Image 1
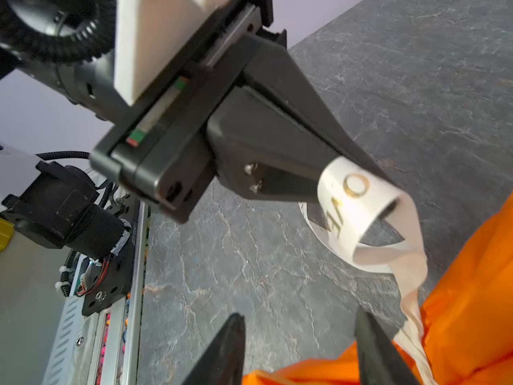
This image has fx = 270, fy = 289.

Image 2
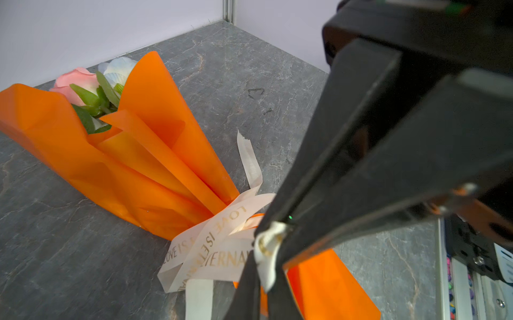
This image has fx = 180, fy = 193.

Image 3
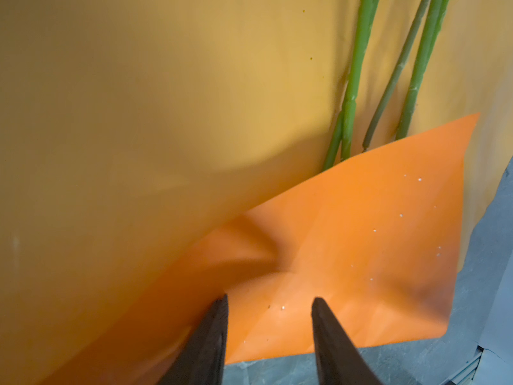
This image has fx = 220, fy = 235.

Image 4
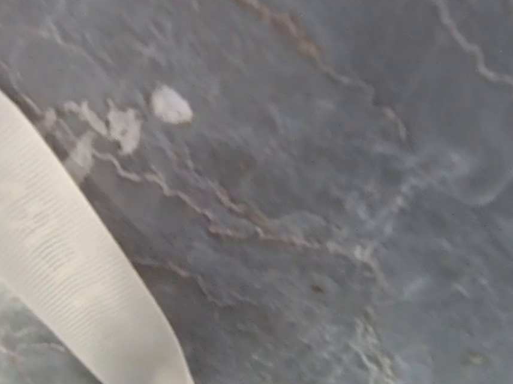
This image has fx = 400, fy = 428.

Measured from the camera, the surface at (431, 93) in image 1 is 0.317 metres away.
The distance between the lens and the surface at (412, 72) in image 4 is 0.084 metres.
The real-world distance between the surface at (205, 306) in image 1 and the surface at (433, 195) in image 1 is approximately 0.268 metres.
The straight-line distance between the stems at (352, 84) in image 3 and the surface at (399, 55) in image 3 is 0.051 metres.
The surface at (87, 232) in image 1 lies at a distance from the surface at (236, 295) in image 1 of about 0.239 metres.
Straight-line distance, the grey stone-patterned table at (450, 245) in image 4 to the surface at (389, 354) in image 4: 0.026 metres.
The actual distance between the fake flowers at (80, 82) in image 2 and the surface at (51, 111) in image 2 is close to 0.083 metres.
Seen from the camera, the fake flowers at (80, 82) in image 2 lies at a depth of 0.244 metres.
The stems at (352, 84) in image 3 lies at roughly 0.113 metres from the camera.
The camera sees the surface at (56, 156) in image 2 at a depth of 0.170 metres.
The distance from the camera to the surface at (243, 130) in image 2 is 0.349 metres.
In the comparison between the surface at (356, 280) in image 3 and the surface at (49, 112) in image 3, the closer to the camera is the surface at (49, 112) in image 3.
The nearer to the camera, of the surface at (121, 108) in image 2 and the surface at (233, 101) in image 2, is the surface at (121, 108) in image 2.
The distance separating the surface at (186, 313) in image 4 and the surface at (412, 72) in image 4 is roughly 0.061 metres.
